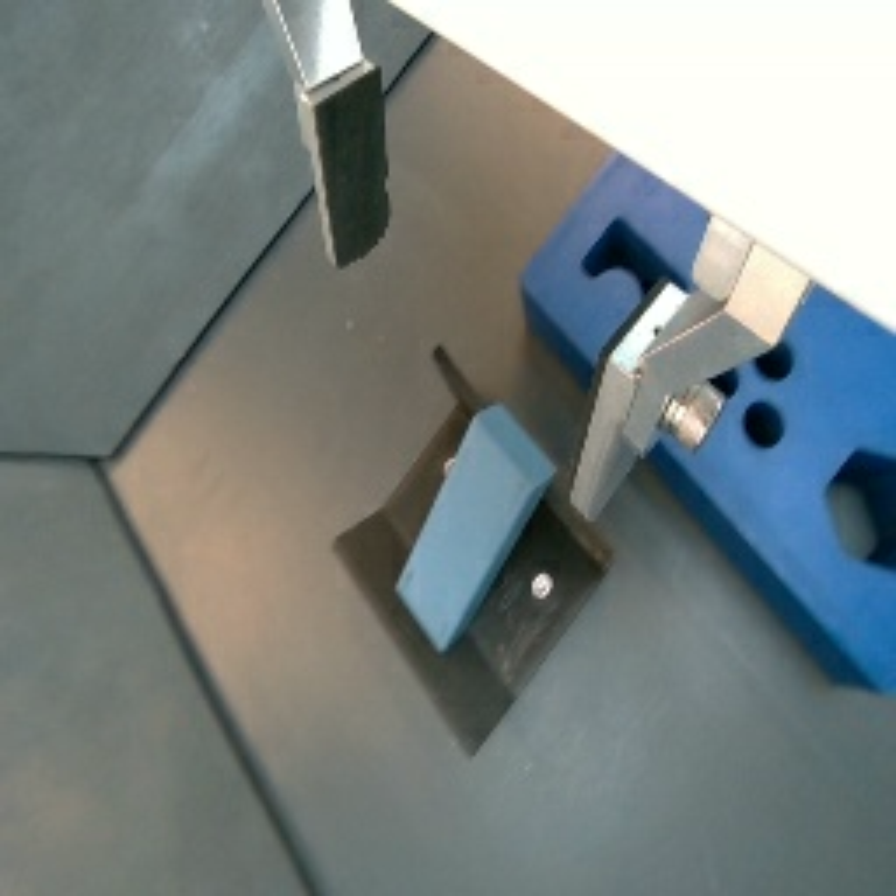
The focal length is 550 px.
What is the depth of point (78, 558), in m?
0.374
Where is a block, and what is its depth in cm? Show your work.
Location: (495, 481)
Opposite edges: (432, 510), (510, 549)
Span in the image = √((510 - 432)² + (549 - 510)²) = 87 px
True span ≈ 4.5 cm
Depth = focal length × true span / span in the image = 550 × 4.5 / 87 = 28.4 cm
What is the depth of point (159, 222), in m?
0.385
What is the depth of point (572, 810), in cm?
30.0
